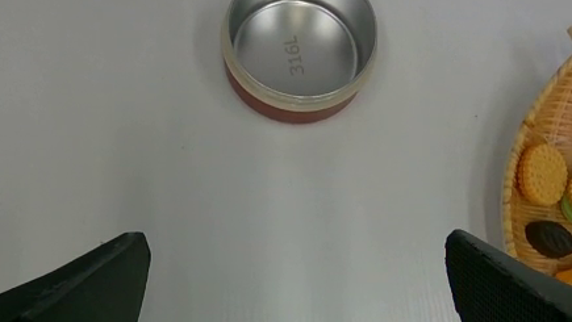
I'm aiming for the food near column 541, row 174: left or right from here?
right
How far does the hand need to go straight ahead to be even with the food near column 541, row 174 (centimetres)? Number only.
16.8
